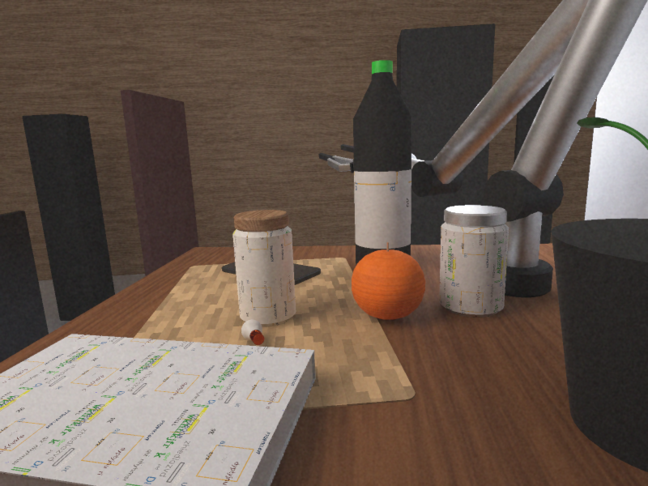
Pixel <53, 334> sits 0.478 meters from the camera.
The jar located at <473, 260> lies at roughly 0.462 meters from the camera.
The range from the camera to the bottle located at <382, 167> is 0.617 meters.
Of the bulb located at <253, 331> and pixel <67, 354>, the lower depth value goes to pixel <67, 354>.
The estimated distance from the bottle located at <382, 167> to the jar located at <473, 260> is 0.215 meters.
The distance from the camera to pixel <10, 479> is 0.235 meters.
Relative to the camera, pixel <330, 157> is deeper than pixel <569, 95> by 0.493 meters.
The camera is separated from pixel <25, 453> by 0.246 meters.
